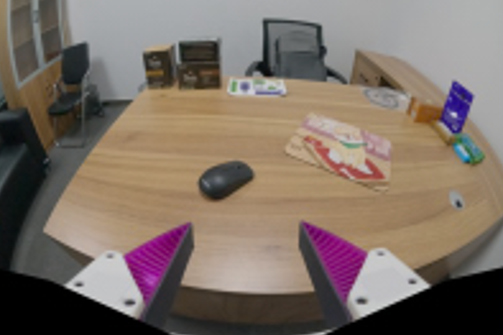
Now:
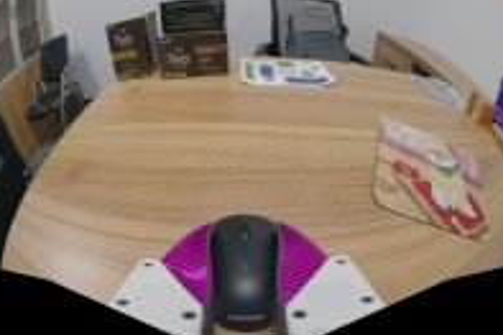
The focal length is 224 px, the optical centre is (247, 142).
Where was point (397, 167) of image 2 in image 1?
[306, 139]
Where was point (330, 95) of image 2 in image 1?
[281, 101]
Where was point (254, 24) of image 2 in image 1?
[251, 43]
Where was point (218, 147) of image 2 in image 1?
[210, 125]
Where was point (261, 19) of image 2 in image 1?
[257, 38]
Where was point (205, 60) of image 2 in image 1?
[206, 79]
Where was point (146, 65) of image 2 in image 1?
[169, 80]
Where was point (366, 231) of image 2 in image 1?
[275, 163]
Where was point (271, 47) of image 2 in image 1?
[262, 64]
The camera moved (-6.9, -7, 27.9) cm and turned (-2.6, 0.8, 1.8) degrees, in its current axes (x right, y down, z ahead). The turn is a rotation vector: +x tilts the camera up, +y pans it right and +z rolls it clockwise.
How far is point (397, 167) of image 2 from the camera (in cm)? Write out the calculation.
Same point in image 1: (306, 139)
Lens distortion: too large to triangulate
Estimated depth ≈ 25.5 cm
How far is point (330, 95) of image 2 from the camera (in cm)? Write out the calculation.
Same point in image 1: (281, 101)
Lens distortion: too large to triangulate
Estimated depth ≈ 39.8 cm
